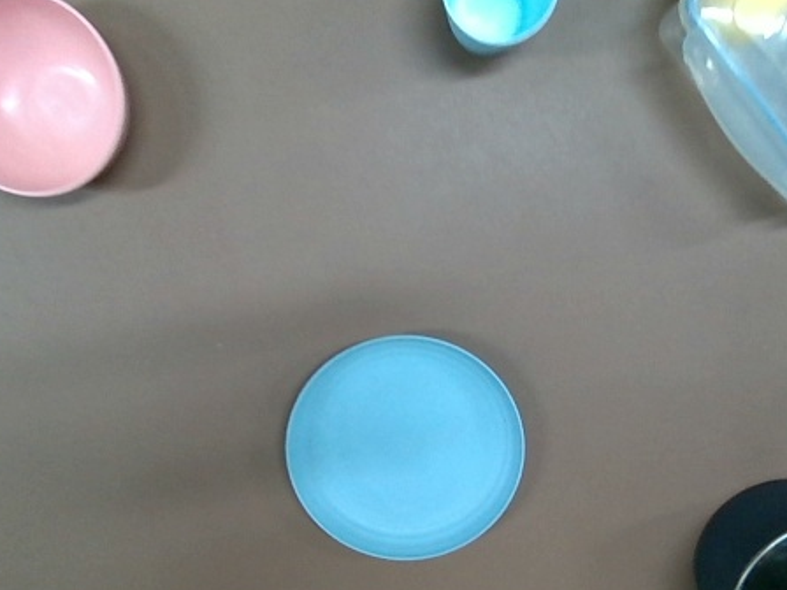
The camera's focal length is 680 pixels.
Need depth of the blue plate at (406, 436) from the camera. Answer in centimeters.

About 59.3cm

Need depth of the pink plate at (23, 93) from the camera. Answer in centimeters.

About 50.7cm

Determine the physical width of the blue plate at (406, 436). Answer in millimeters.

About 204mm

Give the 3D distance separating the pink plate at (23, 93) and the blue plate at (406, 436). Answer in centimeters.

About 39.8cm

